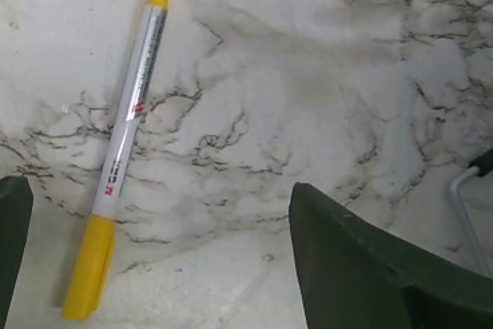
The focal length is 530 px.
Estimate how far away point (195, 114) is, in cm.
24.0
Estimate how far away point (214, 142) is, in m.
0.242
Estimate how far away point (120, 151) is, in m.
0.219
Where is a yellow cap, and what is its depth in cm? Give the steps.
Pixel: (96, 245)
Opposite edges: (76, 319), (105, 219)
Size in pixels = √((105 − 76)² + (319 − 219)²) = 104 px
Actual size ≈ 4.1 cm
Distance = focal length × actual size ÷ size in pixels = 530 × 4.1 ÷ 104 = 20.9 cm
